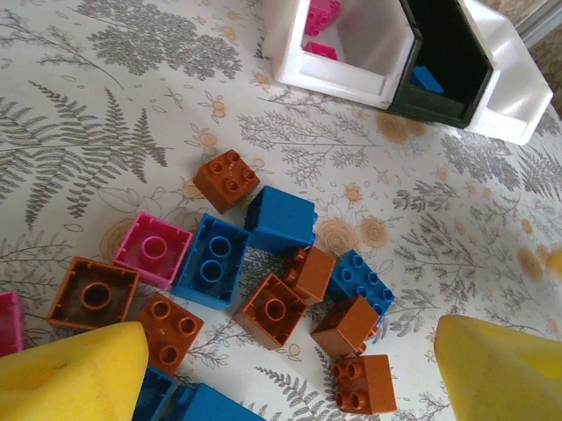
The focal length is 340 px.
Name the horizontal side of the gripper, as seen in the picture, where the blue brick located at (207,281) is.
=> Left.
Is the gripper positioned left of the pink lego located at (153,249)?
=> Nope.
